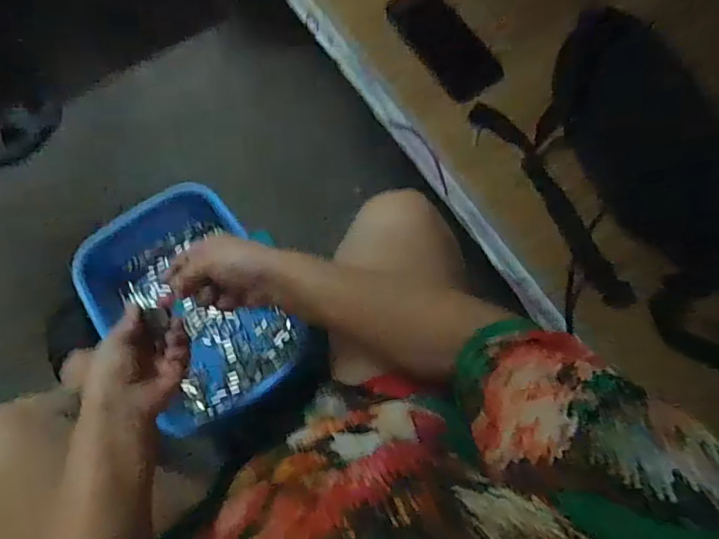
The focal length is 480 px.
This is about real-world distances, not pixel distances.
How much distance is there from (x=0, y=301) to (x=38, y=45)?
1.924ft

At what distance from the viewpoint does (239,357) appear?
0.63 meters

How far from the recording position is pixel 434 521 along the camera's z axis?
0.822 ft

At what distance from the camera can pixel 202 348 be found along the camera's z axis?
62.9 centimetres

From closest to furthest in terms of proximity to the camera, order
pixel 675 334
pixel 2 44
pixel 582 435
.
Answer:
pixel 582 435, pixel 675 334, pixel 2 44

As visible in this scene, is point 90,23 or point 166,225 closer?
point 166,225

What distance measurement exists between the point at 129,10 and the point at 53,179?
1.382 ft

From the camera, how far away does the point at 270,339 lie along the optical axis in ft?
2.07

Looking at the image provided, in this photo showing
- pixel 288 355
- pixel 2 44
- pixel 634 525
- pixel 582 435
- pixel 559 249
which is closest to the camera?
pixel 634 525

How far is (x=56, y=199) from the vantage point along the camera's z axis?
1139mm

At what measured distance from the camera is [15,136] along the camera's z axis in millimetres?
1064

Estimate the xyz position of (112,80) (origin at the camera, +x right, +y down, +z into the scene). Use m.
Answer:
(-0.558, -0.428, 1.083)

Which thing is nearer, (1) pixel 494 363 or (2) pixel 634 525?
(2) pixel 634 525

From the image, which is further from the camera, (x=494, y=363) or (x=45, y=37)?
(x=45, y=37)

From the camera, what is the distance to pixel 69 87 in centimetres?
106.3

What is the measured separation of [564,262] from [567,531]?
0.39 m

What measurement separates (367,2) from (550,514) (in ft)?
2.51

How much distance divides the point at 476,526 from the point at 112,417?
0.31 metres

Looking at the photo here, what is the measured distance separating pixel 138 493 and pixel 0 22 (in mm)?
1042

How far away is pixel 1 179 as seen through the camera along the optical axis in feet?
3.59

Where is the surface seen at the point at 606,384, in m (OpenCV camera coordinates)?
(0.154, 0.072, 0.299)

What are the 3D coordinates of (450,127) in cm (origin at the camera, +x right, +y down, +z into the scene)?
(11.5, -17.9, 60.6)

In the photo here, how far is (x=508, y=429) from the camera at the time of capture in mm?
318
